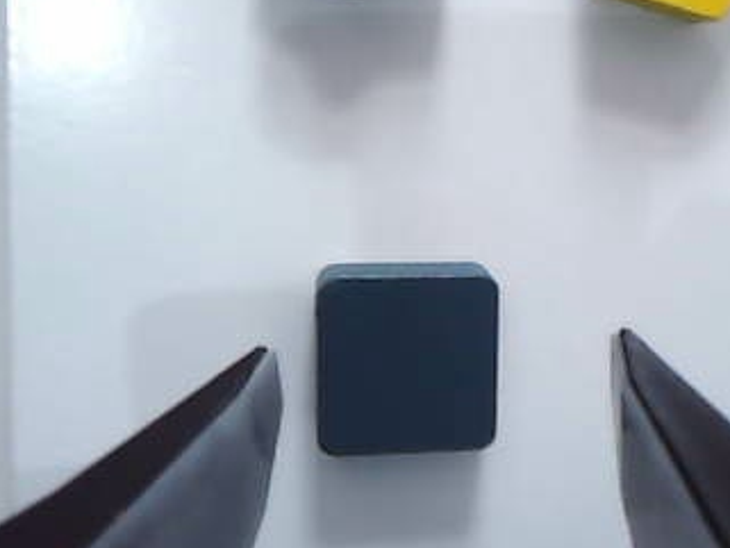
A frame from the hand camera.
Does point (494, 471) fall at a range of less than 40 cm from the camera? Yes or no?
Yes.
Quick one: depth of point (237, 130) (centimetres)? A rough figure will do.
Point (237, 130) appears at a camera distance of 20 cm.
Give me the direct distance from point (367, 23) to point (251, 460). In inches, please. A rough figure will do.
The distance from point (367, 23) to point (251, 460) is 4 in.
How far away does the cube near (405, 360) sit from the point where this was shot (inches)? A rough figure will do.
The cube near (405, 360) sits 8 in from the camera.
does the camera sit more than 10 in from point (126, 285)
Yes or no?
No.
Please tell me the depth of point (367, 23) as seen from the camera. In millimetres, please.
Point (367, 23) has a depth from the camera of 197 mm.
